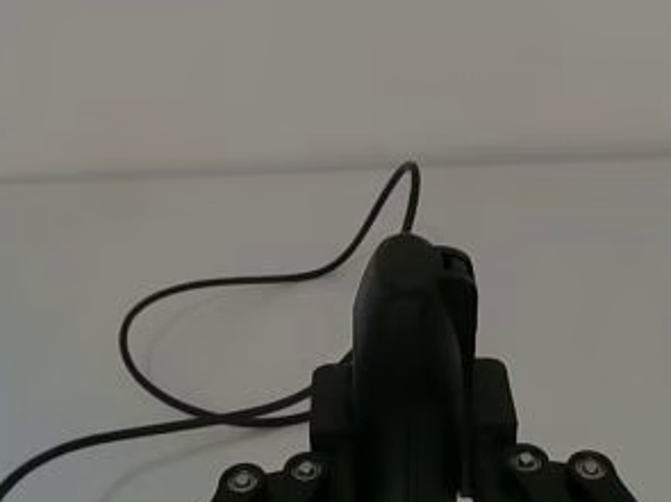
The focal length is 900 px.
Give me the depth of the surface at column 572, row 157. A rough figure will do.
Answer: It's 58cm away.
What's the camera depth reading for the surface at column 162, row 375? A rough figure will do.
Answer: Approximately 50cm.
The surface at column 353, row 425 is how far from the camera? A rough figure will do.
Answer: Approximately 16cm.
Quick one: depth of the surface at column 426, row 405? A rough figure will do.
Answer: The surface at column 426, row 405 sits about 15cm away.
